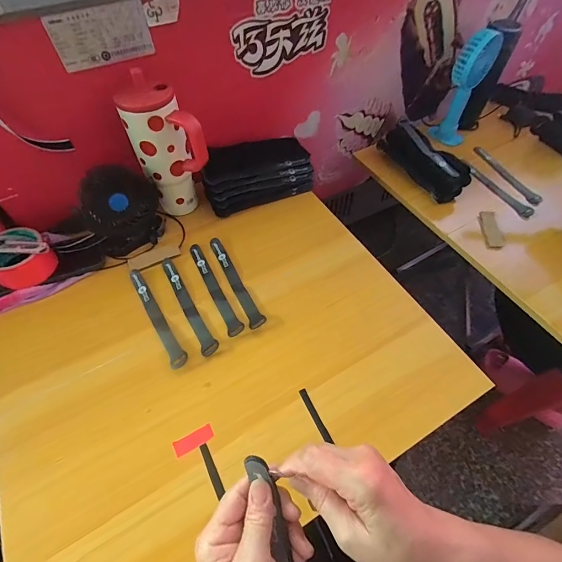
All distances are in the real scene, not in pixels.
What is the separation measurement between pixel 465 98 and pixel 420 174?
0.192 m

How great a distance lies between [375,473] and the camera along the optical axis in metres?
0.247

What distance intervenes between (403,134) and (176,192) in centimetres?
49.6

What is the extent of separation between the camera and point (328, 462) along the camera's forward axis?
25.0cm

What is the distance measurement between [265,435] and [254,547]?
186 millimetres

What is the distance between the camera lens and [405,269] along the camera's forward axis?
1.273m

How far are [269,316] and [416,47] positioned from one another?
2.096 feet

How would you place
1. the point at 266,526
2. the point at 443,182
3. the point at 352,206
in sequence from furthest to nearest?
the point at 352,206, the point at 443,182, the point at 266,526

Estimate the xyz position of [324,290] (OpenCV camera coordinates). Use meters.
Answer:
(0.068, 0.015, 0.527)

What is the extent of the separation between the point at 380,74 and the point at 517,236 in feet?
1.508

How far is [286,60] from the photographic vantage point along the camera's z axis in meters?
0.598

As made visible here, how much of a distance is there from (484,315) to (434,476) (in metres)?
0.550

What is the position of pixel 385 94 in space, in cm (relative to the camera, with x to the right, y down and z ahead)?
(23.6, -42.2, 76.2)

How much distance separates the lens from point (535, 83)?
92.7 cm

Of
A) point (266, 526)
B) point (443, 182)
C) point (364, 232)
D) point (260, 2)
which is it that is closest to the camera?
point (266, 526)

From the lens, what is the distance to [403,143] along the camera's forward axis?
72.8 centimetres

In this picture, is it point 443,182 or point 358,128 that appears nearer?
point 443,182

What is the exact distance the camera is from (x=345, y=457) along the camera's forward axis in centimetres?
25.8

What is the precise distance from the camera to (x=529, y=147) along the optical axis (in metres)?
0.740

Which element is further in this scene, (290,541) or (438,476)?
(438,476)

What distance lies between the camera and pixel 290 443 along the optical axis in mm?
423

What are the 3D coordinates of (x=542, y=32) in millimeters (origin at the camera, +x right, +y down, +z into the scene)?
(633, -601, 815)

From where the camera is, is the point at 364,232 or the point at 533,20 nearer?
the point at 533,20
